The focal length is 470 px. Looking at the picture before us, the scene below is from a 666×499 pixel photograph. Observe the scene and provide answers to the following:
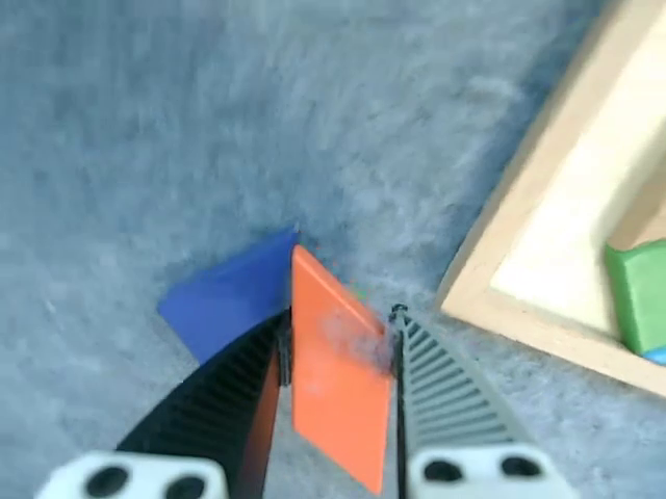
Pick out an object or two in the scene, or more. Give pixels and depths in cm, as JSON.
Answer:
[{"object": "tray", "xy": [500, 272], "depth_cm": 13.6}]

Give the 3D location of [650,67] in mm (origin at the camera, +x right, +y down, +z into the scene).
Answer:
(77, -44, 114)

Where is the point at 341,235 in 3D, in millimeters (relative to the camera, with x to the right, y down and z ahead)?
(2, -4, 136)

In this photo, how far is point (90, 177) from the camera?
0.425ft

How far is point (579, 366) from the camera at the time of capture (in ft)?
0.499

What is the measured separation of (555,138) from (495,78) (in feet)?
0.069

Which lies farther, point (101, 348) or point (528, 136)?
point (101, 348)

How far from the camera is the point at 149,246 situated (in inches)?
5.43

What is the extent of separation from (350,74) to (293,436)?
120mm

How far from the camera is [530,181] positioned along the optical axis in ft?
0.394

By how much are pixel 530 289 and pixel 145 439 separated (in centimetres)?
10.9

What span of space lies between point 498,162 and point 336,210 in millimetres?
46

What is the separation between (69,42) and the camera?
0.116 metres

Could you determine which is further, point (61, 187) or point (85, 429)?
point (85, 429)

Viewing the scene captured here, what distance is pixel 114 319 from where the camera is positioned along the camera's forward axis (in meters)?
0.148

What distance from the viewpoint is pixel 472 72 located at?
118 millimetres

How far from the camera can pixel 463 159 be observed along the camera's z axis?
0.126m

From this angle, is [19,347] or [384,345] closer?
[384,345]
